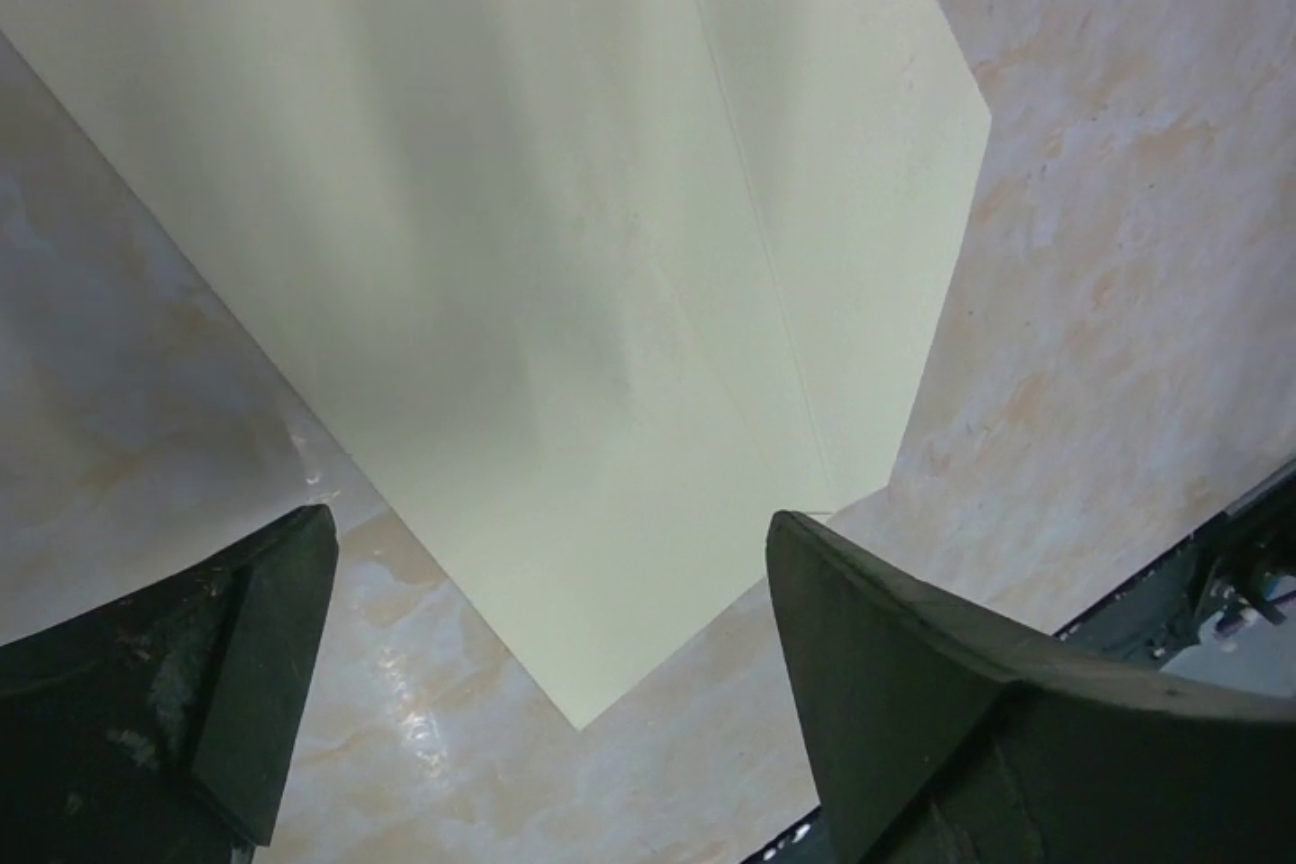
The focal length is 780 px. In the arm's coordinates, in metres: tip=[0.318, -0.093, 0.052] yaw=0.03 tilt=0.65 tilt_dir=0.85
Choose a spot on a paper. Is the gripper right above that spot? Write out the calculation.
Paper: at (587, 297)
Spot straight below the gripper: (474, 461)
Error right in the image: about 0.027 m
Error up in the image: about 0.035 m
Image right, in the arm's axes = (cos(yaw), sin(yaw)) = (cos(0.03), sin(0.03)) = (1.000, 0.030)
Image up, in the arm's axes = (-sin(yaw), cos(yaw)) = (-0.030, 1.000)
Move = error right * image right + error up * image up = 0.027 * (1.000, 0.030) + 0.035 * (-0.030, 1.000) = (0.026, 0.036) m
Target = tip + move = (0.318, -0.093) + (0.026, 0.036) = (0.344, -0.057) m
Distance to move = sqrt(0.026^2 + 0.036^2) = 0.044 m
Lined up (within 0.02 m)? 0.044 >= 0.02, so no
